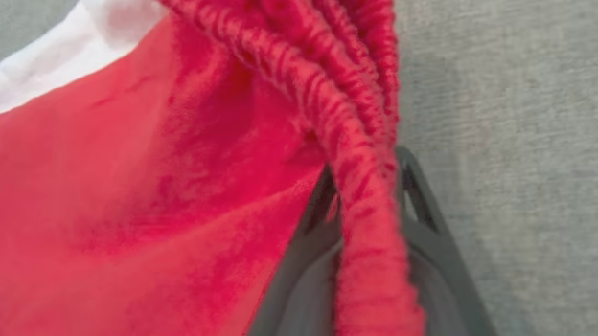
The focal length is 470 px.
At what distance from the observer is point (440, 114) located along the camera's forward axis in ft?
0.422

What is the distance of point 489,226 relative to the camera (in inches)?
4.54

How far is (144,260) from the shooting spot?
0.474 feet

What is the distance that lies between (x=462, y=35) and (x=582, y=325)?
0.268ft

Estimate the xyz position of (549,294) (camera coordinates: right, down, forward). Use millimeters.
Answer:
(58, 29, 106)

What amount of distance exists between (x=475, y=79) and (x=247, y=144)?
67 mm

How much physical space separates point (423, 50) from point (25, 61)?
167 mm

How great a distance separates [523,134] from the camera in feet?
0.384

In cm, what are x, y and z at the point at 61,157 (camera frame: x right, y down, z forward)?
(-8.2, -0.4, 17.4)

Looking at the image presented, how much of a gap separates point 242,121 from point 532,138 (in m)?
0.078

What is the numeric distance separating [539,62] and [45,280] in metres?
0.167

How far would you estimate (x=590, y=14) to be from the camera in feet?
0.385

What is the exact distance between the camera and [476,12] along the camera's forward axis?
133 millimetres

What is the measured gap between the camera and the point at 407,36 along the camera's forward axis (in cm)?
14.0

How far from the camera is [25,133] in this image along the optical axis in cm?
18.7

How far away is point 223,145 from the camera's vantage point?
0.454 ft

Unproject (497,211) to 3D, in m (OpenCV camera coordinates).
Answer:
(0.050, 0.011, 0.115)
